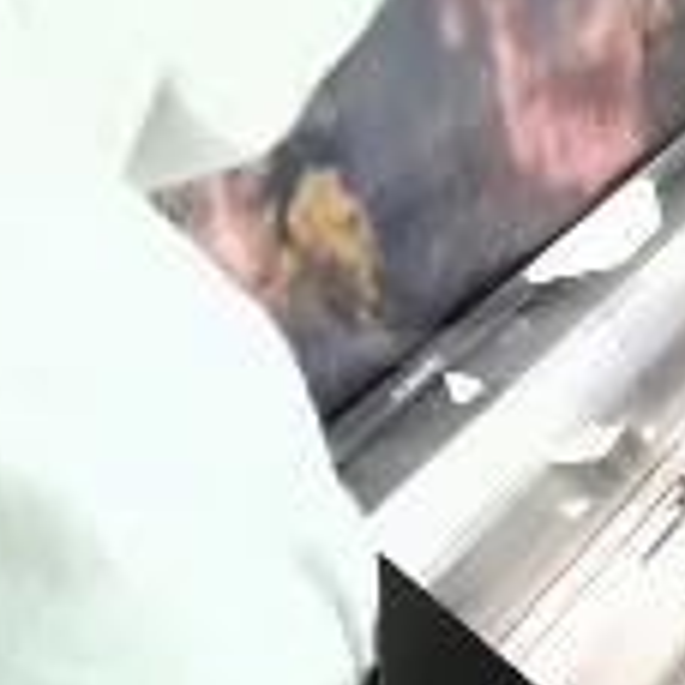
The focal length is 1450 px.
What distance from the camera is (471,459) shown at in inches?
20.04

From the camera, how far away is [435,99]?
1.565 feet

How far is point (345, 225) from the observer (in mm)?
453

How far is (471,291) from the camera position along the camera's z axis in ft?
1.705

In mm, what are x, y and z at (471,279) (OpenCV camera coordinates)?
(46, -23, 518)

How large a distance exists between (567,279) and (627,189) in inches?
2.26

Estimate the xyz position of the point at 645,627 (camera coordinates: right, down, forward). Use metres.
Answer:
(0.130, 0.123, 0.617)

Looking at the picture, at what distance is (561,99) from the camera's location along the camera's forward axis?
544 mm

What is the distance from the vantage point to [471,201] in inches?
19.98

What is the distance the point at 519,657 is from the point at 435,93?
212 millimetres

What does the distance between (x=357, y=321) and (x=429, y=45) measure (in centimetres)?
9.2

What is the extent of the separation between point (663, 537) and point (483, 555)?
99mm

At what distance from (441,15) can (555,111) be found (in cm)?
8.8

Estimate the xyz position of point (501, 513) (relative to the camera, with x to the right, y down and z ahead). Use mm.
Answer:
(59, 63, 532)

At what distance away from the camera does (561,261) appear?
0.559 metres

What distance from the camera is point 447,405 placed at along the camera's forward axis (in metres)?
0.504

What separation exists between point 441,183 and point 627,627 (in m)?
0.222

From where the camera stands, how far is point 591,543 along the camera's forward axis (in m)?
0.581
